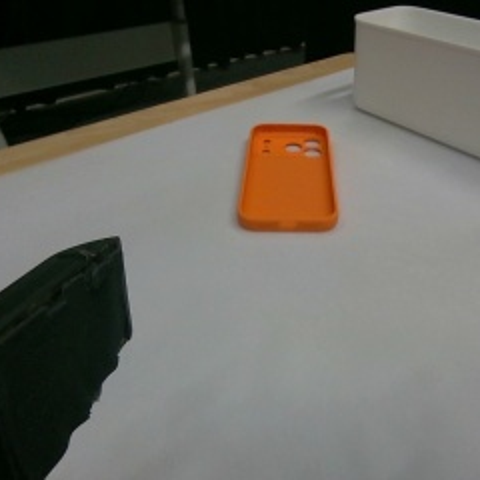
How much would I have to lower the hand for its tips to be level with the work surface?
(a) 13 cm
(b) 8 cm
a
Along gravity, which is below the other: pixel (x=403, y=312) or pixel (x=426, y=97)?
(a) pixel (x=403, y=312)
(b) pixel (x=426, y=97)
a
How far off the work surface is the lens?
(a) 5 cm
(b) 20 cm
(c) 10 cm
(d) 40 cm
b
